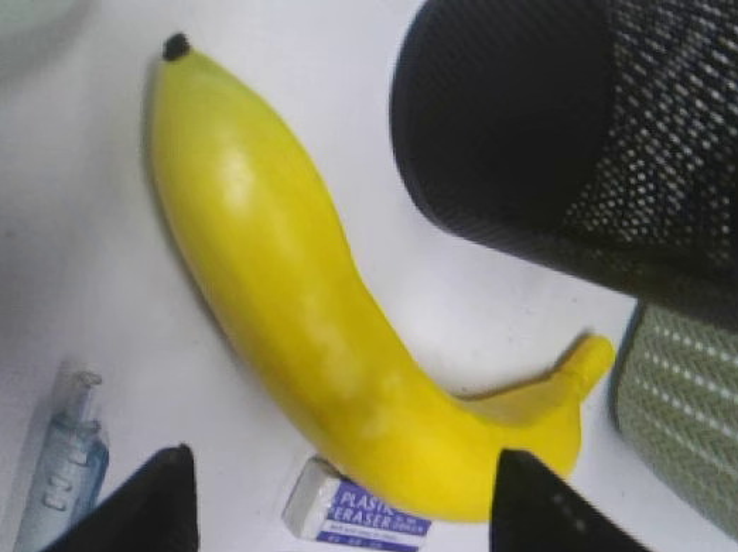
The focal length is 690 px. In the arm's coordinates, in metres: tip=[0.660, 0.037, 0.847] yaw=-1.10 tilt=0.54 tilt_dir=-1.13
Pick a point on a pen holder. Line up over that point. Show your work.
Pen holder: at (583, 127)
Going straight down, the gripper lands at: (197, 349)
Gap right in the image ~ 0.052 m
Gap up in the image ~ 0.059 m
Image right, in the arm's axes = (cos(yaw), sin(yaw)) = (cos(-1.10), sin(-1.10)) = (0.454, -0.891)
Image up, in the arm's axes = (-sin(yaw), cos(yaw)) = (0.891, 0.454)
Move = gap right * image right + gap up * image up = 0.052 * (0.454, -0.891) + 0.059 * (0.891, 0.454) = (0.076, -0.020) m
Target = tip + move = (0.660, 0.037) + (0.076, -0.020) = (0.736, 0.017) m
Length of the move = sqrt(0.076**2 + (-0.020)**2) = 0.079 m
Lined up before moving (within 0.02 m)? 0.079 >= 0.02, so no
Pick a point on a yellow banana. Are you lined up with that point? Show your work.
Yellow banana: at (301, 325)
Going straight down, the gripper lands at: (197, 349)
Gap right in the image ~ 0.013 m
Gap up in the image ~ 0.015 m
Image right, in the arm's axes = (cos(yaw), sin(yaw)) = (cos(-1.10), sin(-1.10)) = (0.454, -0.891)
Image up, in the arm's axes = (-sin(yaw), cos(yaw)) = (0.891, 0.454)
Move = gap right * image right + gap up * image up = 0.013 * (0.454, -0.891) + 0.015 * (0.891, 0.454) = (0.019, -0.005) m
Target = tip + move = (0.660, 0.037) + (0.019, -0.005) = (0.679, 0.032) m
Length of the move = sqrt(0.019**2 + (-0.005)**2) = 0.01965 m
Lined up (within 0.02 m)? 0.01965 < 0.02, so yes
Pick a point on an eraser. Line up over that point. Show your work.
Eraser: at (356, 513)
Going straight down, the gripper lands at: (197, 349)
Gap right in the image ~ 0.042 m
Gap up in the image ~ -0.059 m
Image right, in the arm's axes = (cos(yaw), sin(yaw)) = (cos(-1.10), sin(-1.10)) = (0.454, -0.891)
Image up, in the arm's axes = (-sin(yaw), cos(yaw)) = (0.891, 0.454)
Move = gap right * image right + gap up * image up = 0.042 * (0.454, -0.891) + (-0.059) * (0.891, 0.454) = (-0.034, -0.064) m
Target = tip + move = (0.660, 0.037) + (-0.034, -0.064) = (0.626, -0.027) m
Length of the move = sqrt((-0.034)**2 + (-0.064)**2) = 0.072 m
Lined up before moving (within 0.02 m)? 0.072 >= 0.02, so no
